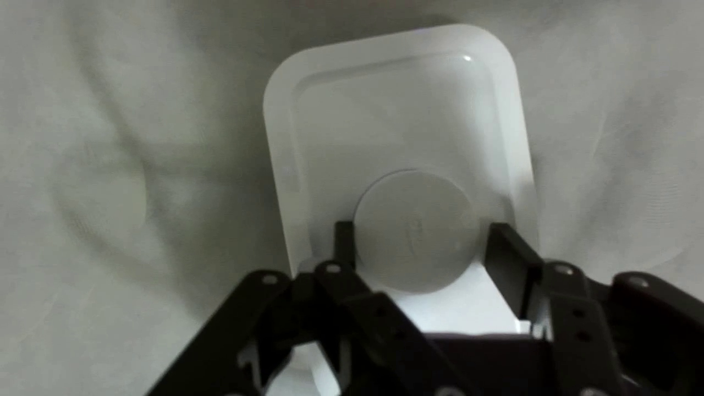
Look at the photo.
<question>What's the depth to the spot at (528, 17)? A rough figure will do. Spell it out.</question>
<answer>twenty centimetres</answer>
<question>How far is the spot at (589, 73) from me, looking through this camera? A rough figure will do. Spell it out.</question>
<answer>twenty centimetres</answer>
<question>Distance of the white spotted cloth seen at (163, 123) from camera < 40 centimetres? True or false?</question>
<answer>white spotted cloth not found</answer>
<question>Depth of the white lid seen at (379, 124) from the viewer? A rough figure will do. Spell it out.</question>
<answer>eighteen centimetres</answer>
